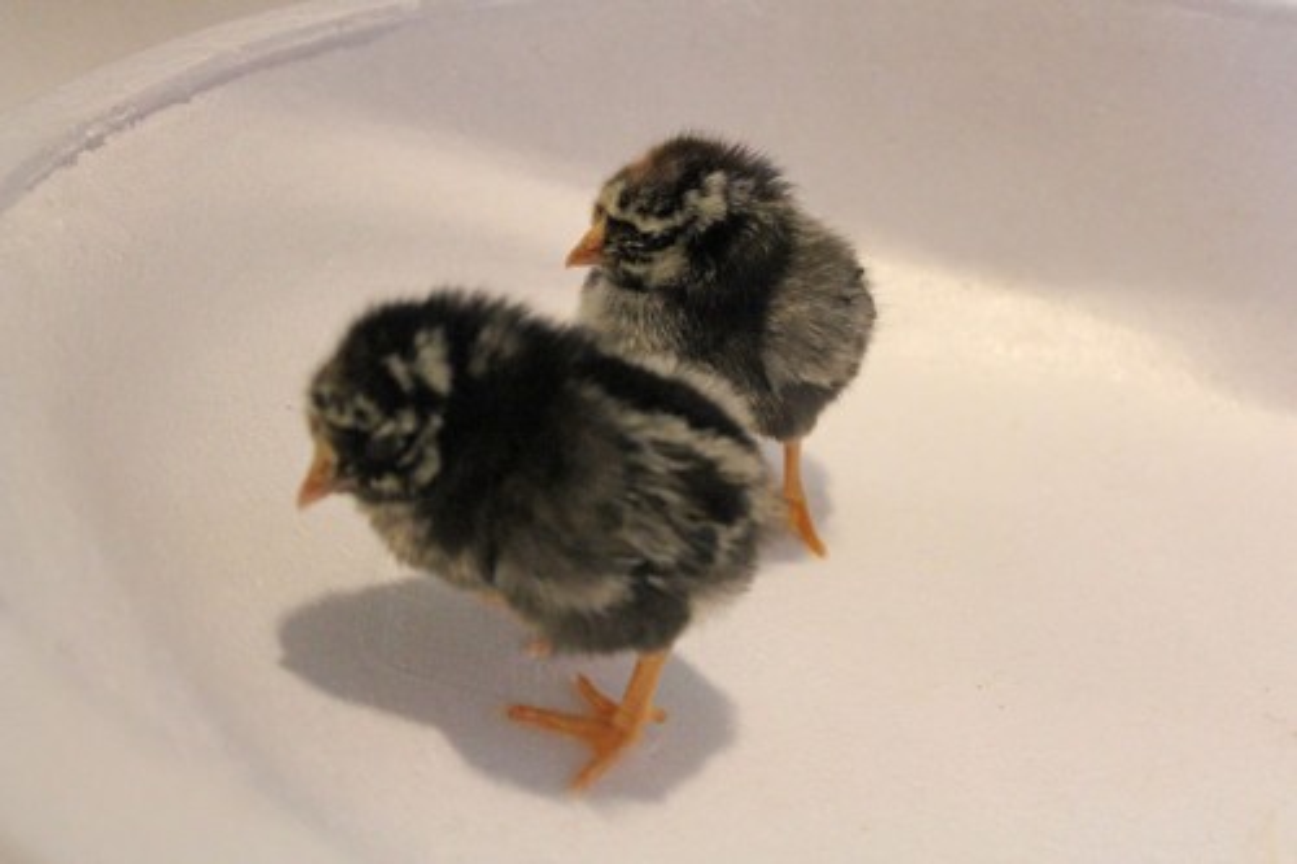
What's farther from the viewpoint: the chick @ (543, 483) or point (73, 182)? Point (73, 182) is more distant.
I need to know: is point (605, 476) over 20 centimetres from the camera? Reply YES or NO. YES
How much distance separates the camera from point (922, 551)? Close to 44.1 centimetres.
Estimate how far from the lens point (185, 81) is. It's about 44.2 centimetres away.
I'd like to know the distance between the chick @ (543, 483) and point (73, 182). Looks like 13.5 centimetres.
